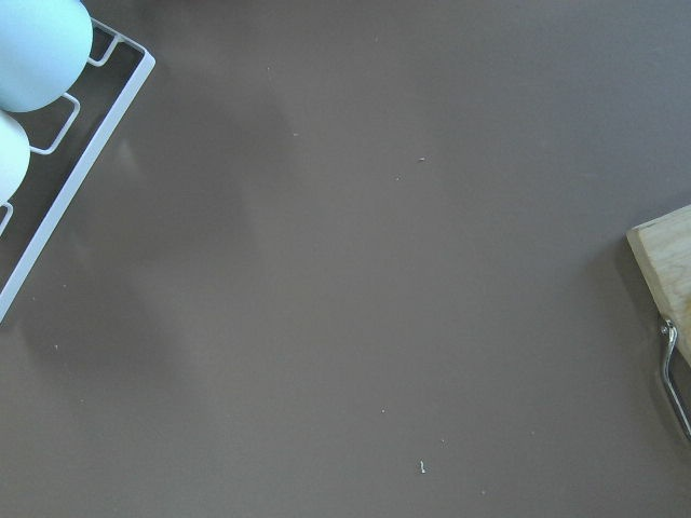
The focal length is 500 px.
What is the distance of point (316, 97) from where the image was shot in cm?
35.0

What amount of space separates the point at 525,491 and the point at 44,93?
37.2cm

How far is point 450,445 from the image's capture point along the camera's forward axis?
32.7cm

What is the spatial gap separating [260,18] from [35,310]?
257mm

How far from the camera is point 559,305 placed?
33.1cm

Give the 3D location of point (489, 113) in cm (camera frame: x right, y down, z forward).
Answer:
(9.8, -10.1, 34.4)

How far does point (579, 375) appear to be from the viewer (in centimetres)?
32.7

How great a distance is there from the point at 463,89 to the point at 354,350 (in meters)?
0.19

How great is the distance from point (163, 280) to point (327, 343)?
0.12m

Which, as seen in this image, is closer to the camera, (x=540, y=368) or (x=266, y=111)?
(x=540, y=368)

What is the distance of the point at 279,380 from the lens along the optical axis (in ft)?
1.10

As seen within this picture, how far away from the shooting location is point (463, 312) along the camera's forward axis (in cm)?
33.4

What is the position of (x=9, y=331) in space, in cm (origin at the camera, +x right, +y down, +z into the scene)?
(-23.2, 4.8, 34.5)

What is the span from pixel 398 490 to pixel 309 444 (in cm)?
6.5

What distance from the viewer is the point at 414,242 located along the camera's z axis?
1.111ft

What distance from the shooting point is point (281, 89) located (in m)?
0.35

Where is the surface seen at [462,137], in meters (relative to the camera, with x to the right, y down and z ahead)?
(0.080, -0.085, 0.343)

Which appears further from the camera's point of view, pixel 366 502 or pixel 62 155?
pixel 62 155

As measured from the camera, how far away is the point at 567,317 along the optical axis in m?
0.33

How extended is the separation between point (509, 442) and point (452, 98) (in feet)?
0.77

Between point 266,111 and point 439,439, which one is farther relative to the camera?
point 266,111
